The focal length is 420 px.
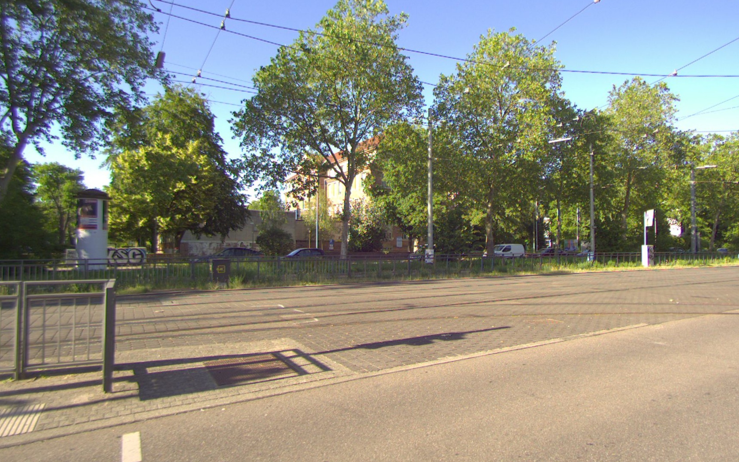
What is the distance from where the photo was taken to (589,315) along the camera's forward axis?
309 inches

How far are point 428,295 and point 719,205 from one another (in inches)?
2622

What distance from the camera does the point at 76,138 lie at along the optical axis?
19.3 metres

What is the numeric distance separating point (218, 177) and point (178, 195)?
4302mm

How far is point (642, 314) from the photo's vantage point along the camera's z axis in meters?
8.02

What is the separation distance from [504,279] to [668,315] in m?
7.63

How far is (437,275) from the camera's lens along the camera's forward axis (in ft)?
54.4

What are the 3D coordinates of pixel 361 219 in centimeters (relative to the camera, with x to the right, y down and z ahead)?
(-88, -122, 4853)

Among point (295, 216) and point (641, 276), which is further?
point (295, 216)

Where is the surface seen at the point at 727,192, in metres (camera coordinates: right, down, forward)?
(48.56, -4.97, 56.78)

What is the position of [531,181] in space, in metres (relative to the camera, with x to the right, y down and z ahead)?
(14.69, -4.30, 38.28)

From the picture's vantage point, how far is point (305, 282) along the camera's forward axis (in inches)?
535

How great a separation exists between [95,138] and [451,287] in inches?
814

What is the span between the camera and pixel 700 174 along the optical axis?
5492 cm

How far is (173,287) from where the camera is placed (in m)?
11.8

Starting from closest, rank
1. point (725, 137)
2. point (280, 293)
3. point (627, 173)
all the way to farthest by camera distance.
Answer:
point (280, 293)
point (627, 173)
point (725, 137)

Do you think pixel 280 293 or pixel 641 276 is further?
pixel 641 276

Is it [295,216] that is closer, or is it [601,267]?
[601,267]

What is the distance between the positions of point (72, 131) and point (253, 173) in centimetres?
1088

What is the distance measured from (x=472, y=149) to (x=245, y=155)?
17.3 meters

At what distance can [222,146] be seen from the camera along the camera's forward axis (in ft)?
152

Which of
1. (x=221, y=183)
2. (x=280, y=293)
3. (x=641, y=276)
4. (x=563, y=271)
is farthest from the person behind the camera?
(x=221, y=183)

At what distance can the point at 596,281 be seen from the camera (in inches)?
571
